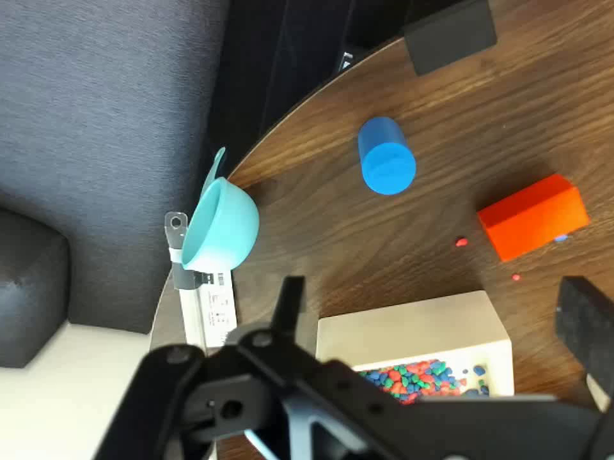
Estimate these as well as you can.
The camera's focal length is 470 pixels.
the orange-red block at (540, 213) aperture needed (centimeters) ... 3.9
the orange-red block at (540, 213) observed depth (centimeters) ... 30.8
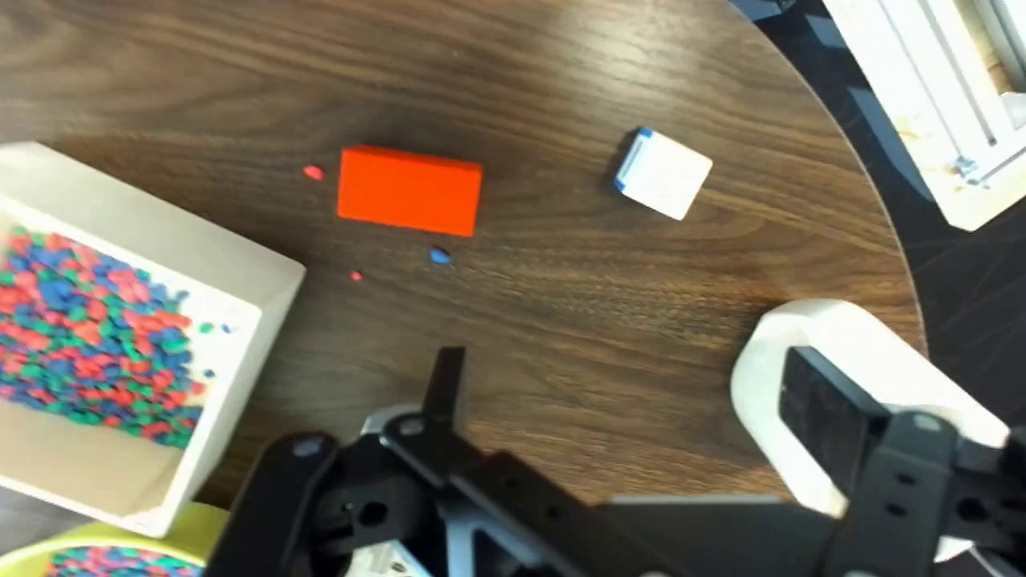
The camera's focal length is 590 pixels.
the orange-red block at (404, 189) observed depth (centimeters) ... 26.4
